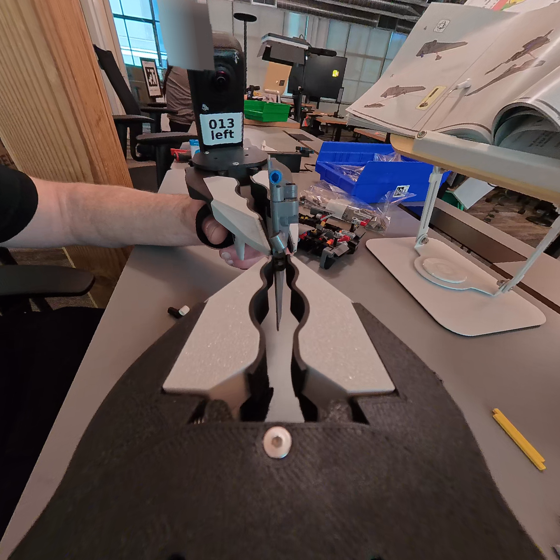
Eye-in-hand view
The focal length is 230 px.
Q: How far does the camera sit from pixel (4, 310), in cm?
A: 48.8 cm
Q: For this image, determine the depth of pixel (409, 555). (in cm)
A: 3.7 cm
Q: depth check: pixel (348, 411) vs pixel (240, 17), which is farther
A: Pixel (240, 17)
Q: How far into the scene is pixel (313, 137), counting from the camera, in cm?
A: 145.1 cm
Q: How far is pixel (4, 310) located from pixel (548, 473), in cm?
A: 83.9 cm
